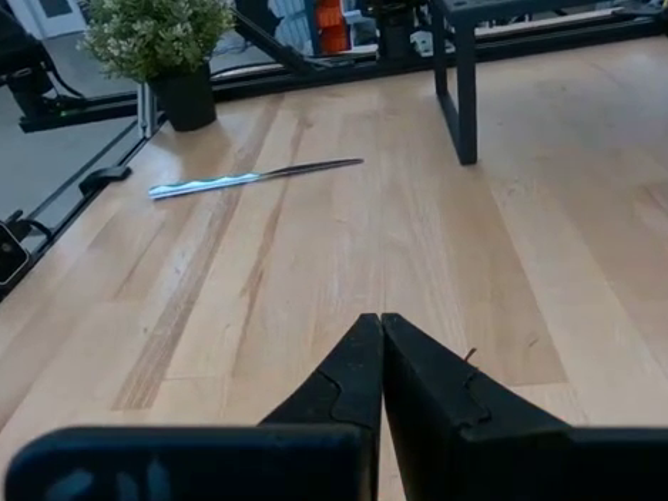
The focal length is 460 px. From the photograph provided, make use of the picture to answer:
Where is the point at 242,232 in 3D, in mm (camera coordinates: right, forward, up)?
(-81, 410, 16)

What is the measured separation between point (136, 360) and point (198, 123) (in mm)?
428

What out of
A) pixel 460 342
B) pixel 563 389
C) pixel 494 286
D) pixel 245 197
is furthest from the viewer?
pixel 245 197

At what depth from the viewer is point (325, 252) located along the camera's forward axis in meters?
0.363

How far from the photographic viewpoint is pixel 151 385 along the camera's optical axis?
0.930 ft

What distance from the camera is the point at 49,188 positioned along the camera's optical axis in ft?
9.091

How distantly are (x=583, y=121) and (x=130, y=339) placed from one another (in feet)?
1.532

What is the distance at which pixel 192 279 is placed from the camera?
0.365m

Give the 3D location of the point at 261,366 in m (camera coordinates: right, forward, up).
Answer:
(-0.045, 0.281, -0.071)

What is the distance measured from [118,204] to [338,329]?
1.075 ft

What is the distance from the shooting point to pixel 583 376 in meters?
0.239

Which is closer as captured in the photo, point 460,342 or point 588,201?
point 460,342

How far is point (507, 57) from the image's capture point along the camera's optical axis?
669 mm

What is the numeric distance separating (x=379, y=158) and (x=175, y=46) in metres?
0.281

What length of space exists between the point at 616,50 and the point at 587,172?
13.67 inches

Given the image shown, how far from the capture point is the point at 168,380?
28.4cm

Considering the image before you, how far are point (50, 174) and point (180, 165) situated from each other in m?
2.940

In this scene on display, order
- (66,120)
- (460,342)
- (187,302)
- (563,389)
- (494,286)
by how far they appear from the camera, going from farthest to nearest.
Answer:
(66,120)
(187,302)
(494,286)
(460,342)
(563,389)

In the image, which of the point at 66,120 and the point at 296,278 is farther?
the point at 66,120

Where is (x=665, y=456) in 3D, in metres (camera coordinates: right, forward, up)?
(0.025, 0.034, -0.015)

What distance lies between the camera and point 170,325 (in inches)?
12.83

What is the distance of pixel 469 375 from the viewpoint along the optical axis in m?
0.072

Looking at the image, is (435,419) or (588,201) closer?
(435,419)
